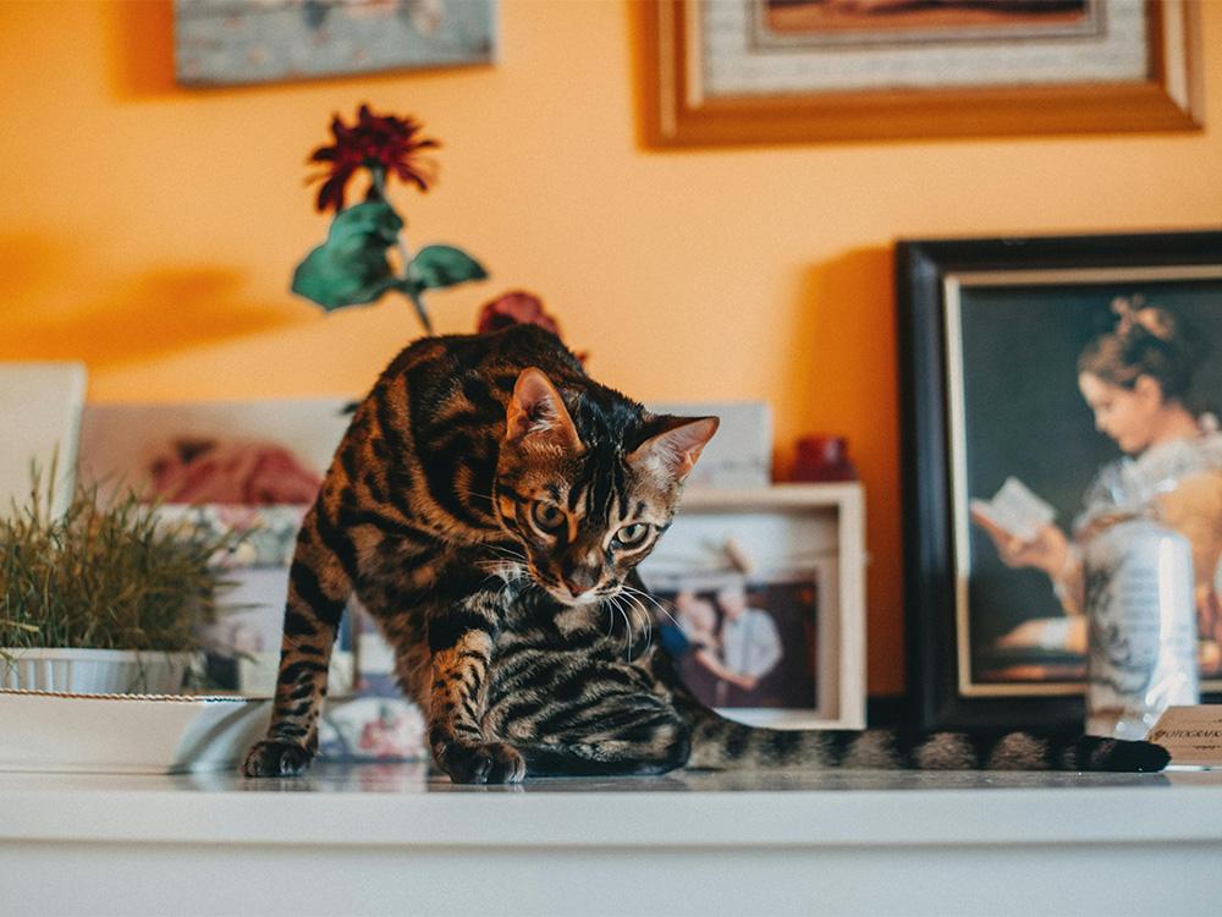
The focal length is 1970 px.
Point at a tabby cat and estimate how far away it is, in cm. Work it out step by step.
Position in the image: (545, 582)
Edge pixels: (325, 479), (1161, 766)
Size in the image = sqrt((1161 - 325)^2 + (766 - 479)^2) = 884 px
Actual size: about 51.8 cm
Distance from the camera = focal length * actual size / size in the image = 1970 * 51.8 / 884 = 115.4 cm
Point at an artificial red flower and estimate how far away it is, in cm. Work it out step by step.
Position in the image: (370, 153)
Edge pixels: (310, 179), (435, 141)
Size in the image = sqrt((435 - 310)^2 + (179 - 141)^2) = 131 px
Actual size: about 9.1 cm
Distance from the camera = focal length * actual size / size in the image = 1970 * 9.1 / 131 = 136.8 cm
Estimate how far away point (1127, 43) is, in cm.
145.4
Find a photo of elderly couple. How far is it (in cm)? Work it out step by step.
Position in the image: (746, 641)
Edge pixels: (655, 593), (815, 666)
Size in the image = sqrt((815 - 655)^2 + (666 - 593)^2) = 176 px
Actual size: about 12.6 cm
Distance from the camera = focal length * actual size / size in the image = 1970 * 12.6 / 176 = 141.0 cm
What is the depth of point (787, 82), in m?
1.472
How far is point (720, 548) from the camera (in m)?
1.420
